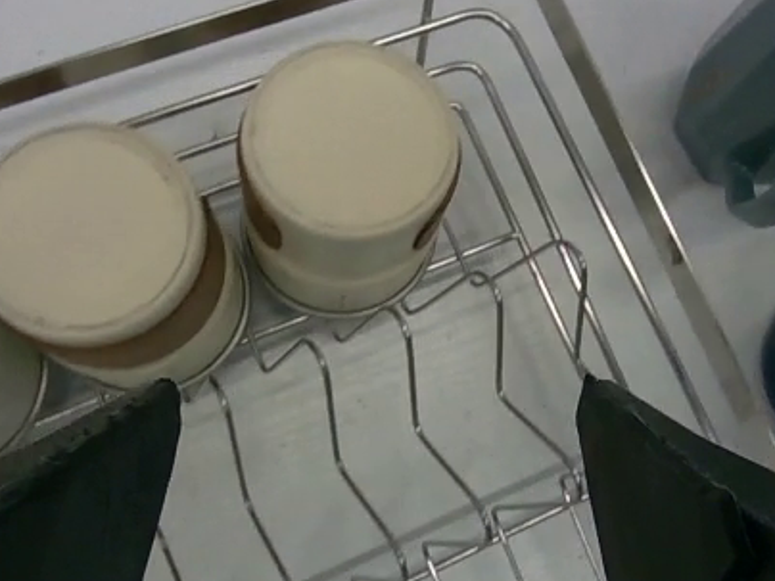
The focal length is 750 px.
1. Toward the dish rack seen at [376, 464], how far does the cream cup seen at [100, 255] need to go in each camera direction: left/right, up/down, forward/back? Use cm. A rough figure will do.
7 right, 8 down, 11 forward
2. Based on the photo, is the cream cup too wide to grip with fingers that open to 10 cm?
No.
